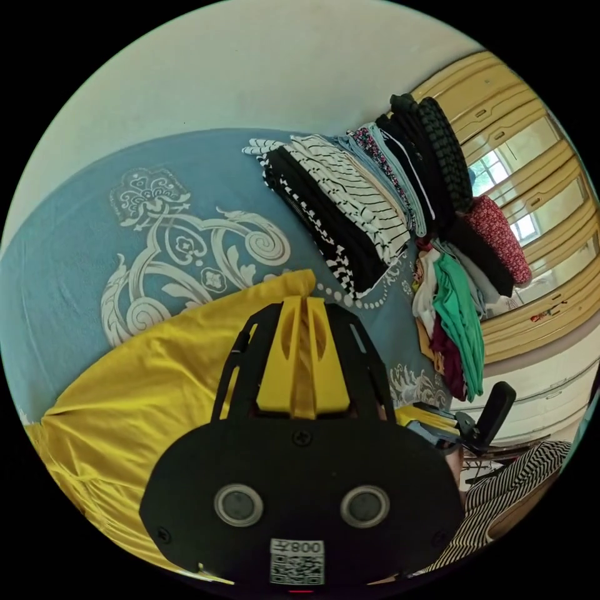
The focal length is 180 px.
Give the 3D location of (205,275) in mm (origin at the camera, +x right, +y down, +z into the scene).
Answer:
(-144, -46, 237)

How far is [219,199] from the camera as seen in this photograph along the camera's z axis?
0.286m

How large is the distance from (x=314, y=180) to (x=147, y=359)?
1.418 ft

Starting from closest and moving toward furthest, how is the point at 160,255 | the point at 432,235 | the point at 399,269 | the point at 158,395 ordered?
the point at 158,395 < the point at 160,255 < the point at 399,269 < the point at 432,235

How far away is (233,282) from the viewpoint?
0.257 meters

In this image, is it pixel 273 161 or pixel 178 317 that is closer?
pixel 178 317

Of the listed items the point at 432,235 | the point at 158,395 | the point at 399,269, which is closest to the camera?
the point at 158,395

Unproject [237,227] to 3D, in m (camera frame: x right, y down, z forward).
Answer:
(-0.117, -0.142, 0.289)

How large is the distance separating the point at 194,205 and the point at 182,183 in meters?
0.075

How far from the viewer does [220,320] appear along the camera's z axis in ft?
0.740

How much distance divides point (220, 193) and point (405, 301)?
57.6 cm

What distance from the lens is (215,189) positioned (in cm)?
28.8

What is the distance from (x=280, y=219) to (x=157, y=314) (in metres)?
0.294

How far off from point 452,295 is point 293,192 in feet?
1.750

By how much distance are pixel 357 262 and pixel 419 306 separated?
0.302 metres

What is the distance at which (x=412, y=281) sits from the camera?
57.8 cm

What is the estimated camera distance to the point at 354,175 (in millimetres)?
491

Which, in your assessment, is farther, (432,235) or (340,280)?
(432,235)

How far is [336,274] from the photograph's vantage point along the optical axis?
14.65 inches

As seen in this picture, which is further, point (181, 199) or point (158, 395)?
point (181, 199)

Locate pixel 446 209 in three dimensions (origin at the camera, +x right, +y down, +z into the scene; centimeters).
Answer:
(62.7, -41.8, 53.1)

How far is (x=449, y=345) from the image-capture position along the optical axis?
0.436 metres

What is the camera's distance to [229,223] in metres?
0.284
